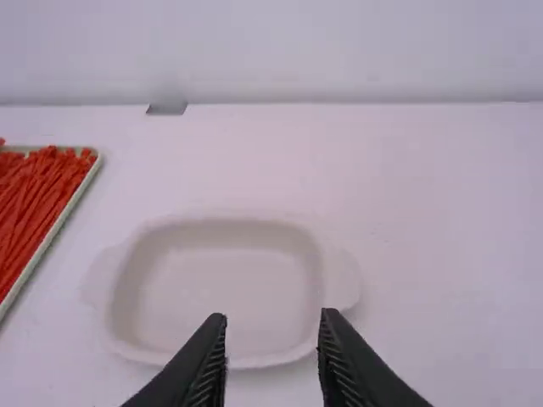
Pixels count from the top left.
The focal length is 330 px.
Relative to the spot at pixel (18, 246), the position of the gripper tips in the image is lower.
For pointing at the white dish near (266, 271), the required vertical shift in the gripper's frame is down.
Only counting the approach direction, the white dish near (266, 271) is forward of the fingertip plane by 20 centimeters.
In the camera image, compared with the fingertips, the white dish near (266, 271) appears higher.
